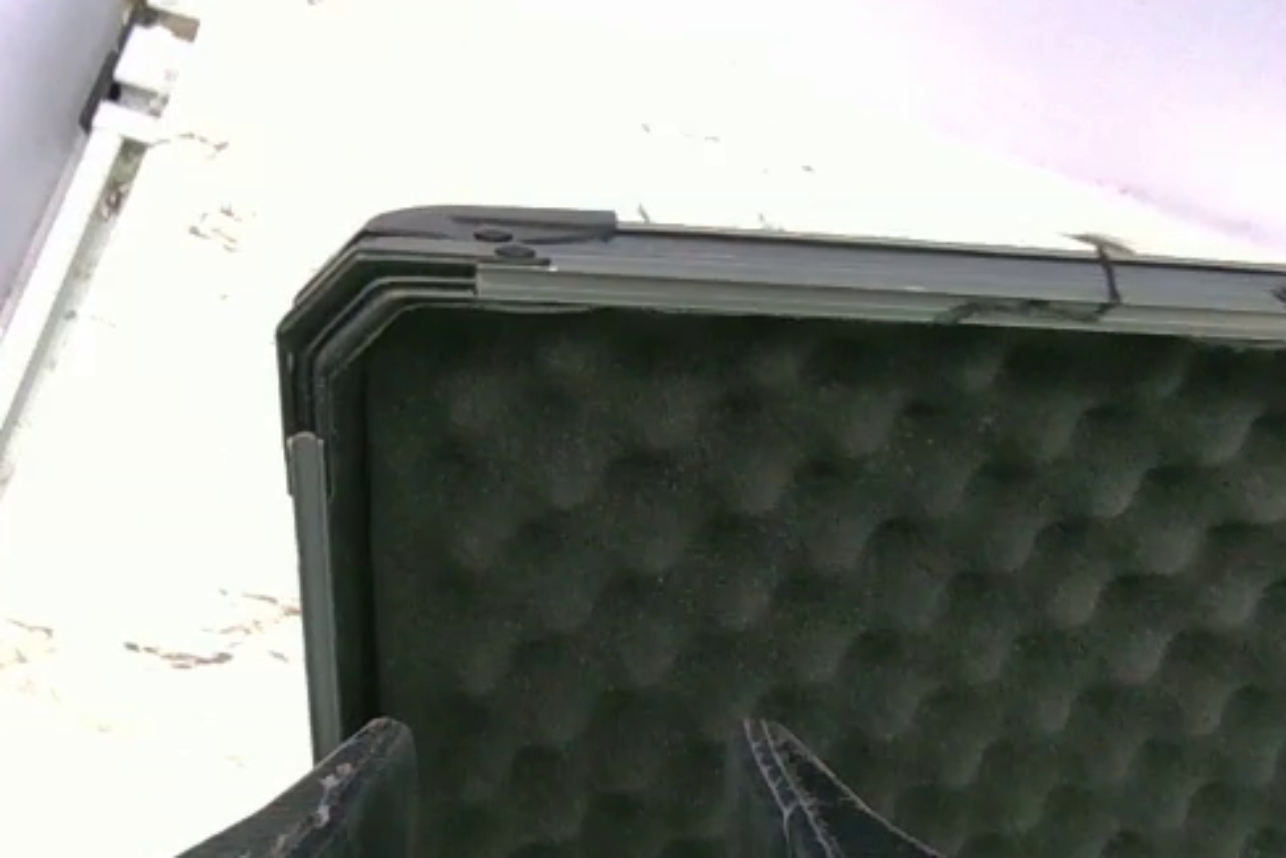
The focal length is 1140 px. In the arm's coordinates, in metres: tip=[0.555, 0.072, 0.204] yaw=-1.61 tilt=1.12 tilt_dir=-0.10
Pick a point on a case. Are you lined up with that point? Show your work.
Case: pixel (1205, 561)
Spot straight below the gripper: (547, 788)
Gap right in the image ~ 0.121 m
Gap up in the image ~ 0.039 m
Image right, in the arm's axes = (cos(yaw), sin(yaw)) = (cos(-1.61), sin(-1.61)) = (-0.039, -0.999)
Image up, in the arm's axes = (-sin(yaw), cos(yaw)) = (0.999, -0.039)
Move = gap right * image right + gap up * image up = 0.121 * (-0.039, -0.999) + 0.039 * (0.999, -0.039) = (0.034, -0.122) m
Target = tip + move = (0.555, 0.072) + (0.034, -0.122) = (0.589, -0.050) m
Distance to move = sqrt(0.034**2 + (-0.122)**2) = 0.127 m
Lined up (within 0.02 m)? 0.127 >= 0.02, so no
